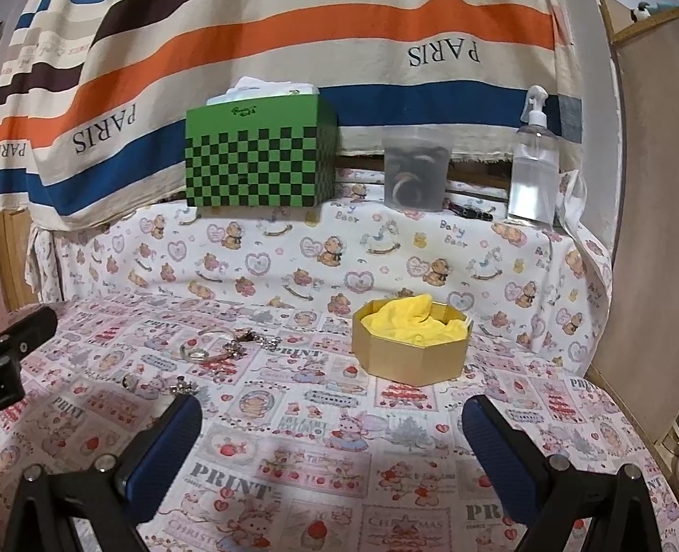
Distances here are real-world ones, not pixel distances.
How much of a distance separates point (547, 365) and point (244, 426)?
33.9cm

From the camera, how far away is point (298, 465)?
170 millimetres

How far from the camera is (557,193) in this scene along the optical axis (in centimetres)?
34.7

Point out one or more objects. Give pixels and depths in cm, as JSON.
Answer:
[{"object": "bench", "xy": [314, 496], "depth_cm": 14.8}, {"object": "gold octagonal box", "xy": [410, 347], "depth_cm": 25.3}]

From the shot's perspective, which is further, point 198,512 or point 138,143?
point 138,143

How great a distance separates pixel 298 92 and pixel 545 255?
368mm

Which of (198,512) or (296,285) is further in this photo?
(296,285)

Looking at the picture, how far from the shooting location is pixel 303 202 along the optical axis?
1.120 feet

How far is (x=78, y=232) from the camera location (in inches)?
17.17

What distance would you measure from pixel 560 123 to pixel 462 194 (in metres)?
0.198

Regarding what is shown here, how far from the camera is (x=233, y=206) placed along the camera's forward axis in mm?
377

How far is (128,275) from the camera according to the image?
0.438 m

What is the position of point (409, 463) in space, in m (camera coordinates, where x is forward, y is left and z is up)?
(0.174, -0.048, -0.124)

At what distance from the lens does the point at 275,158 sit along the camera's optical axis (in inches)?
12.89

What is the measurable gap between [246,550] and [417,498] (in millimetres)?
106

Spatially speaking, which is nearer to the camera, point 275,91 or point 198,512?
point 198,512

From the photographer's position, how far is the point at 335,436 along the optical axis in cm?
19.8

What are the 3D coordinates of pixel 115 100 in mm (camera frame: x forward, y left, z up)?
(326, 342, 286)
